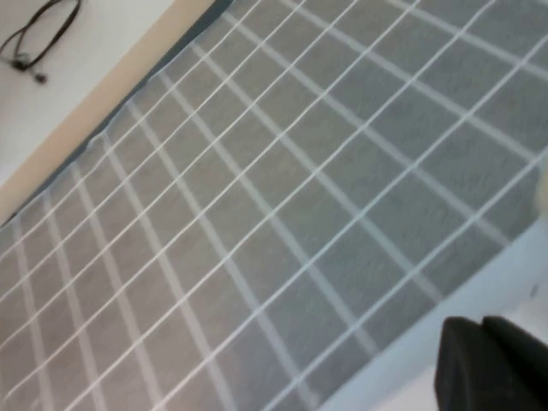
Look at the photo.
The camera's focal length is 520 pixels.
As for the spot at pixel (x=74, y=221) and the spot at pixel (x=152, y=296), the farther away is the spot at pixel (x=74, y=221).
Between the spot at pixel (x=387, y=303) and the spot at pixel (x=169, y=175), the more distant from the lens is the spot at pixel (x=169, y=175).
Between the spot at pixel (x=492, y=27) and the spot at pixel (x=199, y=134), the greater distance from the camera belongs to the spot at pixel (x=199, y=134).
